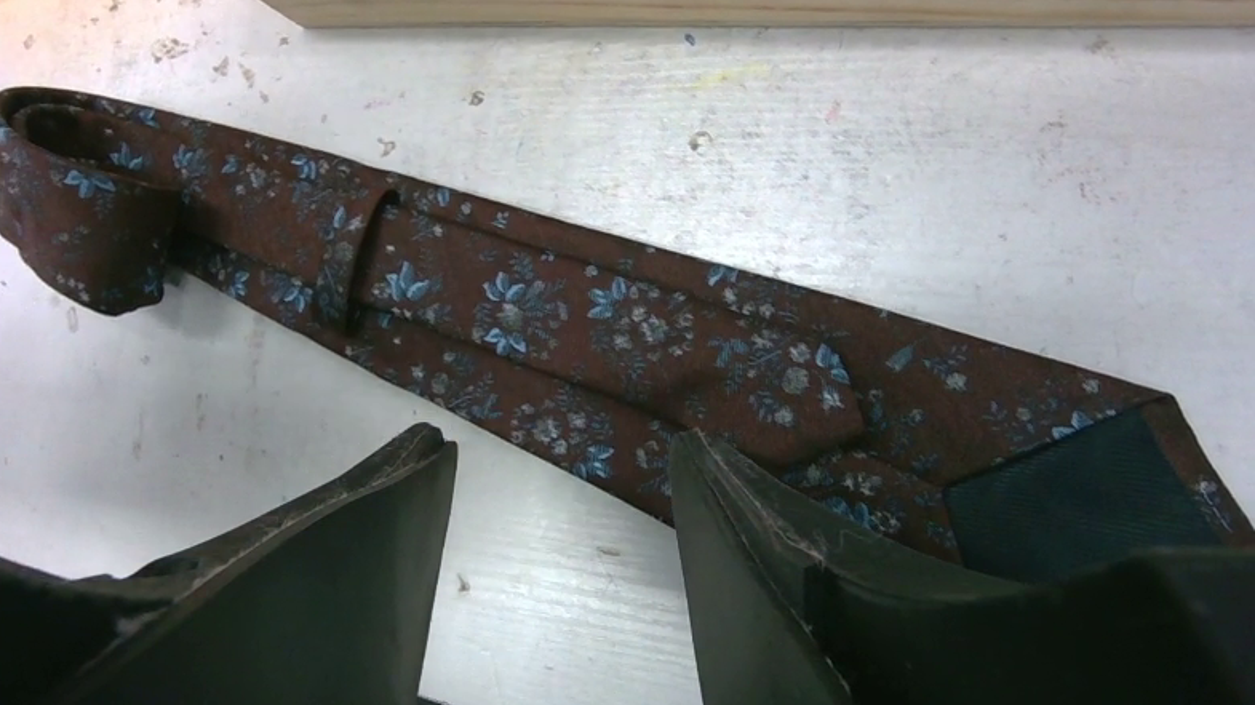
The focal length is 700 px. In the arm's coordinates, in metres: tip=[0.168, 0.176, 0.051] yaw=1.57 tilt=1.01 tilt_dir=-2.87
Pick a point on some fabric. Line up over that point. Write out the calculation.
Fabric: at (593, 342)
Spot straight below the gripper: (623, 433)
Gap right in the picture ≈ -0.007 m
Gap up in the picture ≈ 0.025 m
Picture right, in the arm's axes = (cos(yaw), sin(yaw)) = (cos(1.57), sin(1.57)) = (0.001, 1.000)
Picture up, in the arm's axes = (-sin(yaw), cos(yaw)) = (-1.000, 0.001)
Move = gap right * picture right + gap up * picture up = -0.007 * (0.001, 1.000) + 0.025 * (-1.000, 0.001) = (-0.025, -0.007) m
Goal = tip + move = (0.168, 0.176) + (-0.025, -0.007) = (0.143, 0.169) m
Distance to move = sqrt((-0.025)^2 + (-0.007)^2) = 0.026 m
Lined up already (within 0.02 m)? 0.026 >= 0.02, so no
